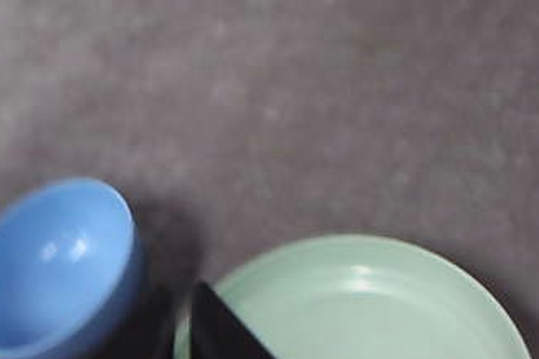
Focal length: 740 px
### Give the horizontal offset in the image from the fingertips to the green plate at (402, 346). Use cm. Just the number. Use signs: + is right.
12.2

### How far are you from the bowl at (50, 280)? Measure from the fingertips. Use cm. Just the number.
44.3

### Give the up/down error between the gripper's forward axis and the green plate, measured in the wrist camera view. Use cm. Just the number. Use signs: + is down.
18.5

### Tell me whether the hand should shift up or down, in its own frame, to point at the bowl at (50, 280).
down

